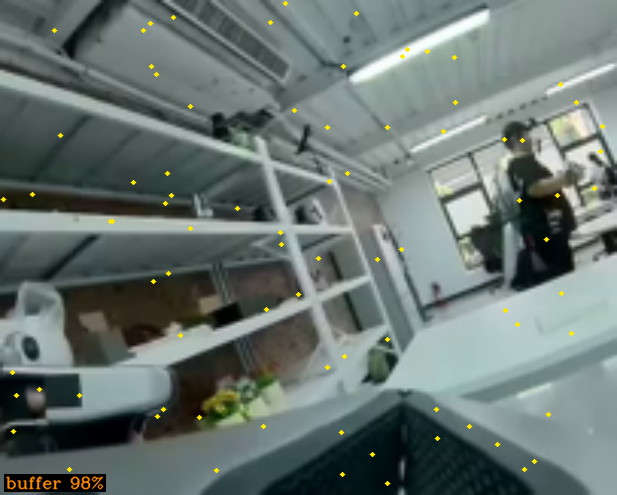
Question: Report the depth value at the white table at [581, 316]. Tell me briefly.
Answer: Looks like 0.57 m.

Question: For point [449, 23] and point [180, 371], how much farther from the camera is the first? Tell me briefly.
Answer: The gap is 0.31 m.

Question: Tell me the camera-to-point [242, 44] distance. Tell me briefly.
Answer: Maybe 2.03 m.

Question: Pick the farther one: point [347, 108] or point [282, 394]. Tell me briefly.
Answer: Point [347, 108] is the farther one.

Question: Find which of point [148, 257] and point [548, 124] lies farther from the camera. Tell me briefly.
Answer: It's point [548, 124].

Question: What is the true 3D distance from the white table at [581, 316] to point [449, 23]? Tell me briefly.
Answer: 2.40 m or so.

